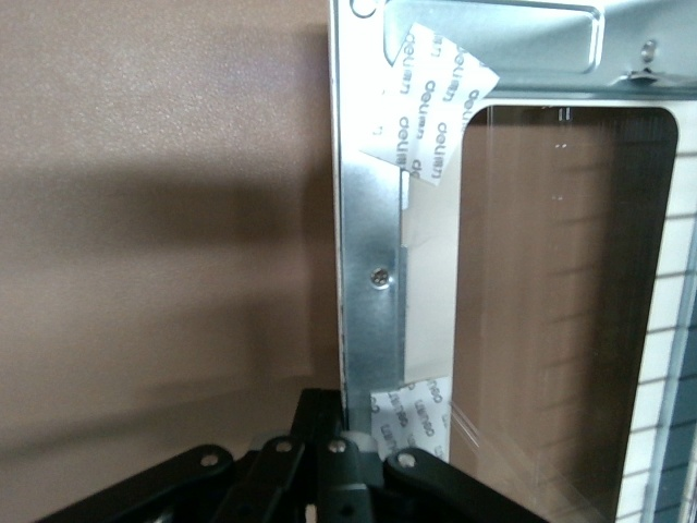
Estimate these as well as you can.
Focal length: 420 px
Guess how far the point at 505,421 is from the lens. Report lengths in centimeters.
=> About 21.0cm.
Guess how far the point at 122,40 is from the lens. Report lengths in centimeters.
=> About 12.7cm.
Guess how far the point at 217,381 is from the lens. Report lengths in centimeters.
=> About 16.0cm.
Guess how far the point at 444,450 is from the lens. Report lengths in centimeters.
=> About 15.2cm.
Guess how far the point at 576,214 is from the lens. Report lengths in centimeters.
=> About 19.5cm.
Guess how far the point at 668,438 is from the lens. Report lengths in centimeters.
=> About 18.5cm.
